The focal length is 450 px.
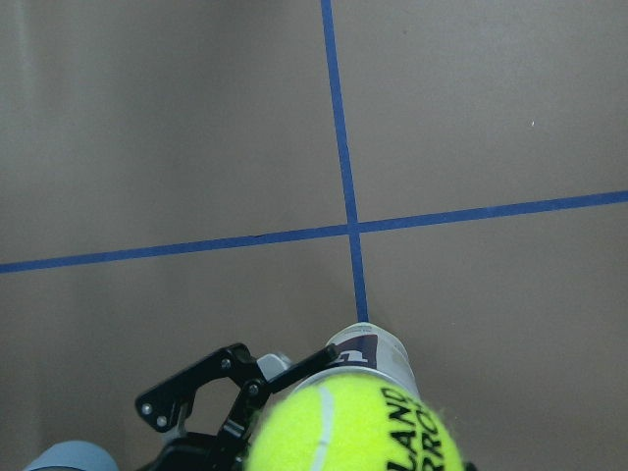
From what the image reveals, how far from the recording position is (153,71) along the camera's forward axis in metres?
0.489

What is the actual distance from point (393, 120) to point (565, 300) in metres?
0.226

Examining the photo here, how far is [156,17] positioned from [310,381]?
0.454m

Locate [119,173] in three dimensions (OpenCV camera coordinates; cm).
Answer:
(-20.9, -6.5, 48.6)

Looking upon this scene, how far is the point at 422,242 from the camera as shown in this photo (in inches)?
16.66

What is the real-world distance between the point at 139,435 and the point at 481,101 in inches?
18.42

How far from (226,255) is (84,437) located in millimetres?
240

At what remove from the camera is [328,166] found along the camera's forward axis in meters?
0.445

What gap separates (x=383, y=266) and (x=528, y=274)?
129 millimetres

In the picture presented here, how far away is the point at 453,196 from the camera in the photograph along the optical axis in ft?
1.384

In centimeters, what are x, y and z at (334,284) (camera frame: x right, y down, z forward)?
(1.9, 4.8, 43.4)

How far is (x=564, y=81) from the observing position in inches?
16.26

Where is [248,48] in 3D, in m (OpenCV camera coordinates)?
(-0.068, -0.193, 0.471)

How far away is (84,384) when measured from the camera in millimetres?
471

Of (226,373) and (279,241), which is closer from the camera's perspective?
(226,373)

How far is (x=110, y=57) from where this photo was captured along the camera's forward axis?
1.640 feet

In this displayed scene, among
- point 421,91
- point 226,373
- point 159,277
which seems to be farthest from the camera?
point 159,277

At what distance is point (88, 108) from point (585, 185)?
1.670 ft

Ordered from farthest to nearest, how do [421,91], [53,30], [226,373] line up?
[53,30] → [421,91] → [226,373]

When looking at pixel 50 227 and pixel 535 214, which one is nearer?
pixel 535 214

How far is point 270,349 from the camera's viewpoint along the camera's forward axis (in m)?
0.440

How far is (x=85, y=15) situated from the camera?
1.675 feet
